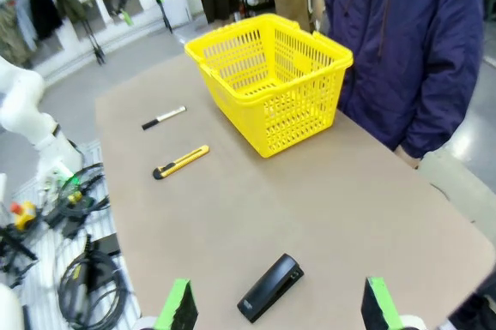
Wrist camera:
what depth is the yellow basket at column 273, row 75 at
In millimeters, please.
853 mm

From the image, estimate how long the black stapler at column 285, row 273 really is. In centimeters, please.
11.0 cm

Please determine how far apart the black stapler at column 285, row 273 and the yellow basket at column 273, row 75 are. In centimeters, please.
60.1 cm

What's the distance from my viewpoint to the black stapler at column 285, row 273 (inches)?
17.8 in

